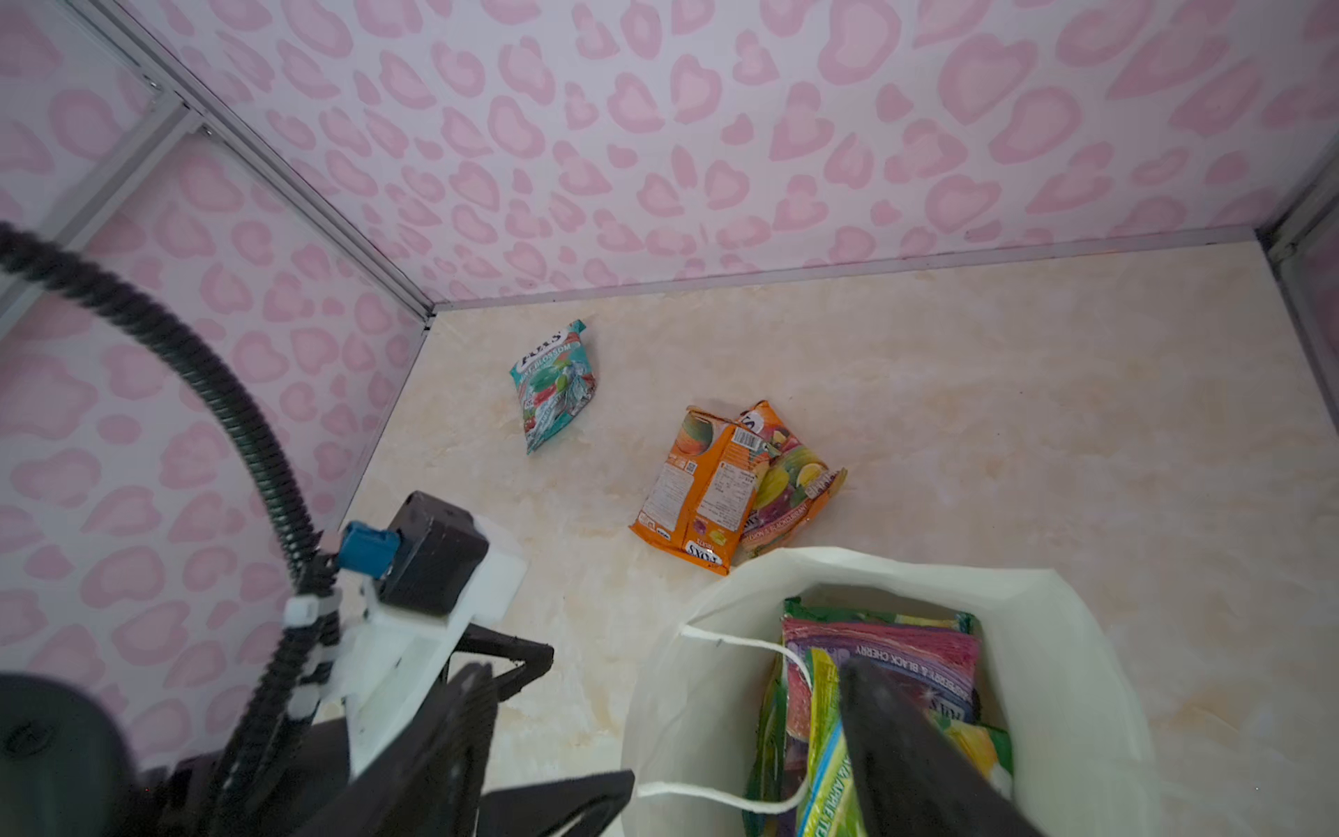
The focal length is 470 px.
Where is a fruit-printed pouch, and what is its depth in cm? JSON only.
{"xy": [555, 381], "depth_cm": 64.7}
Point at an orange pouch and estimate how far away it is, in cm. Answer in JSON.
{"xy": [694, 510], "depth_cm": 50.1}
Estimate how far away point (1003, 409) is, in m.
0.48
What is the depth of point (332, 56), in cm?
54.1
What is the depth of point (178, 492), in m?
0.62
